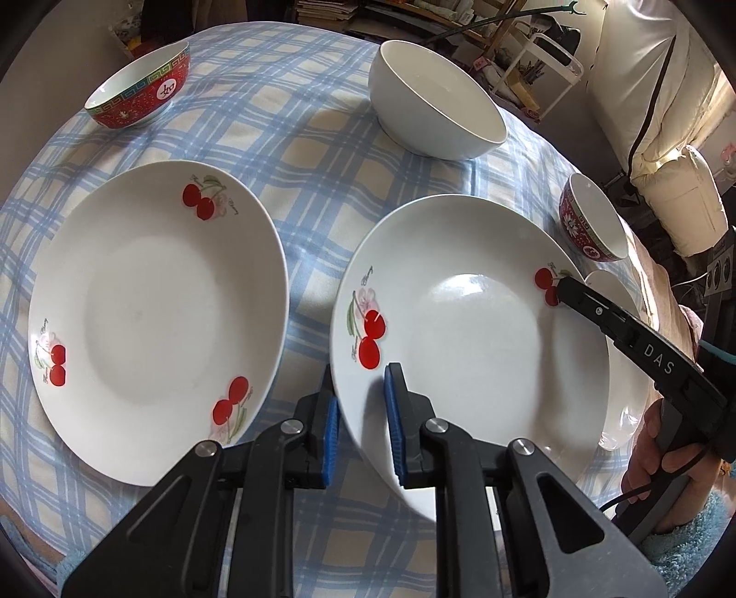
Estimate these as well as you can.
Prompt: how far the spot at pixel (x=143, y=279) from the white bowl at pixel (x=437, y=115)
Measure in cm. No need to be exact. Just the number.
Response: 21

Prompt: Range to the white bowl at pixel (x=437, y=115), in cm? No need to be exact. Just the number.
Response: 16

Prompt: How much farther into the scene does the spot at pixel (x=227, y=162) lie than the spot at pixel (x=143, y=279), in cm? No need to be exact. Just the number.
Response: 4

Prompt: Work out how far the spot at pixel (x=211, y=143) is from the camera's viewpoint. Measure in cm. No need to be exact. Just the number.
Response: 17

